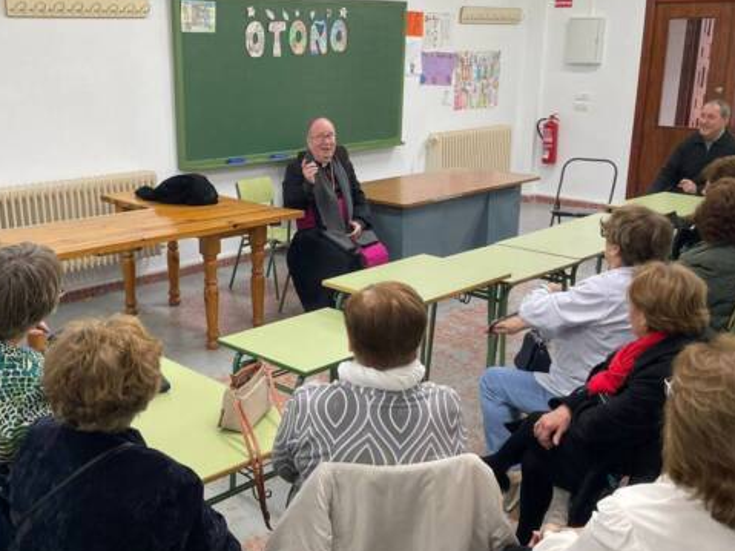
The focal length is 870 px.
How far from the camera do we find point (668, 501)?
136 centimetres

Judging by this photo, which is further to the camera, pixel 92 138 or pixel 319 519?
pixel 92 138

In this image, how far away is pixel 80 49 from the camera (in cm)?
521

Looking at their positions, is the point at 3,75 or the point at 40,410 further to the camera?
the point at 3,75

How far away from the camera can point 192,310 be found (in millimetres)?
5364

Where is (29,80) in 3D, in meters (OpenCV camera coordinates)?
(-1.97, -1.14, 5.02)

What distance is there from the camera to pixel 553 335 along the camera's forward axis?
116 inches

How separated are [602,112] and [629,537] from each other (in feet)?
25.5

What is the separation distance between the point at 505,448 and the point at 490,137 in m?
6.21

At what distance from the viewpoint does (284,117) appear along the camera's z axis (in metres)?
6.45

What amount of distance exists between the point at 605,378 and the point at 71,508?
1.51 m

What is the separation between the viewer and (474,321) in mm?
5249

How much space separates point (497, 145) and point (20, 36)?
16.4 feet

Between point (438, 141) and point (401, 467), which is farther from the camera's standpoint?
point (438, 141)

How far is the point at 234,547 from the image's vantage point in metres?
1.71

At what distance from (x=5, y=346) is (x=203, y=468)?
0.52 metres

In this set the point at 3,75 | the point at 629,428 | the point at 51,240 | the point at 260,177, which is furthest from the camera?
the point at 260,177

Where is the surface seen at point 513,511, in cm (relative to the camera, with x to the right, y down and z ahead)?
(50, 82, 300)

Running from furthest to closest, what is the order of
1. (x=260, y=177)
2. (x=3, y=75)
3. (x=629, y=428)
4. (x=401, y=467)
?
(x=260, y=177), (x=3, y=75), (x=629, y=428), (x=401, y=467)

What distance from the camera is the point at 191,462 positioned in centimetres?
201

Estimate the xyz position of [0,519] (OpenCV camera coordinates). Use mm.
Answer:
(-784, 521, 1806)

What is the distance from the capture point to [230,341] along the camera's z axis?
296 cm

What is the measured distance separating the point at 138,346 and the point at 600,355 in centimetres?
172
